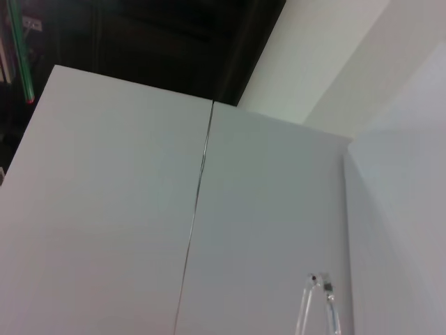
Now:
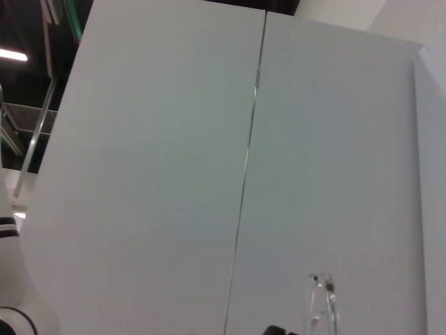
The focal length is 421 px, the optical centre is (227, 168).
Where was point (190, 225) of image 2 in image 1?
[127, 308]
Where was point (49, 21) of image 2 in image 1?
[1, 80]
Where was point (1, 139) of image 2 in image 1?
out of view
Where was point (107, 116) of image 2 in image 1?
[51, 193]
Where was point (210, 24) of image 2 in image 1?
[160, 109]
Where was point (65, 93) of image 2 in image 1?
[10, 169]
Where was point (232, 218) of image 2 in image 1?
[170, 300]
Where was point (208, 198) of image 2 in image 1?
[147, 279]
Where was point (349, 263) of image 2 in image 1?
out of view
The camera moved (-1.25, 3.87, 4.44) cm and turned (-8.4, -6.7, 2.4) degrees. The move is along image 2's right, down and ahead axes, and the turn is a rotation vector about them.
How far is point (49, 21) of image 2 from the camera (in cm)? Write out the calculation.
Same point in image 1: (1, 80)
Lens distortion: small
Without the rotation = (1, 80) rotated by (8.4, 6.7, -2.4) degrees = (49, 28)
Disparity in y = 28 - 21 = 7 px, too small to triangulate
Depth: about 363.8 cm
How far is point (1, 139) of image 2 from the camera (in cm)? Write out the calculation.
Same point in image 1: out of view, so can't triangulate
Depth: about 404.1 cm
